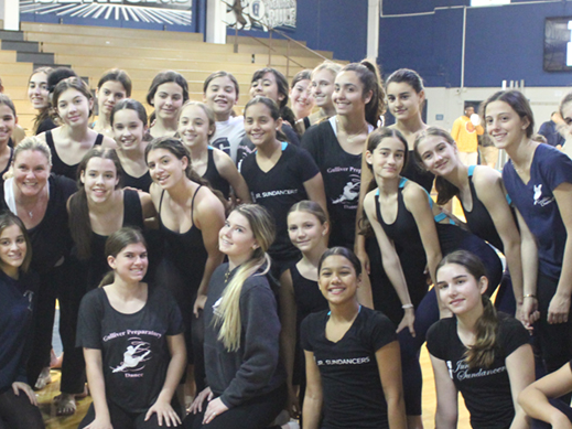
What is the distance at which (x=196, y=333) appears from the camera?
4043 mm

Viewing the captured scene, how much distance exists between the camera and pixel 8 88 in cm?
1433

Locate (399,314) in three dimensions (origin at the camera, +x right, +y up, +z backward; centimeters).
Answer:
(49, -44, -412)

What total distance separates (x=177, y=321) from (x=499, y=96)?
1.54m

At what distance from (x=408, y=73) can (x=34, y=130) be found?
215 cm

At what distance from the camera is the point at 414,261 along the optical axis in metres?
4.04

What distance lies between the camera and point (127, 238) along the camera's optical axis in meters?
3.77

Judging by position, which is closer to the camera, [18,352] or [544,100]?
[18,352]

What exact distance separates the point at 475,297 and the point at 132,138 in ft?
5.63

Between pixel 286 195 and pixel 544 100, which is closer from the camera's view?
pixel 286 195

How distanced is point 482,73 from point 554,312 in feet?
61.1

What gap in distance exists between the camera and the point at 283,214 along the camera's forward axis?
419 centimetres

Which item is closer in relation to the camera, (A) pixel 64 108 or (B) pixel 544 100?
(A) pixel 64 108

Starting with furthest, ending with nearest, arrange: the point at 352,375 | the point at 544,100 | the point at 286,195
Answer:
1. the point at 544,100
2. the point at 286,195
3. the point at 352,375

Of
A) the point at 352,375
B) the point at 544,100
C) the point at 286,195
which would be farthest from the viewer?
the point at 544,100

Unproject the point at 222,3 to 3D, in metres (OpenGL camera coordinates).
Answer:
(-1.35, 4.41, -19.81)

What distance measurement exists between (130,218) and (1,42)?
1276cm

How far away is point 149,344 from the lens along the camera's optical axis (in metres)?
3.81

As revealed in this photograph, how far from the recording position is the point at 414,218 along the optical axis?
12.5ft

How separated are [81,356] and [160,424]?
90 cm

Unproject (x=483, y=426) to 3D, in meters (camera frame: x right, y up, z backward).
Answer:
(0.70, -0.76, -3.43)

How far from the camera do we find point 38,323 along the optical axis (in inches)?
172

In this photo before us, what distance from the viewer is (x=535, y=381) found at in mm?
3388
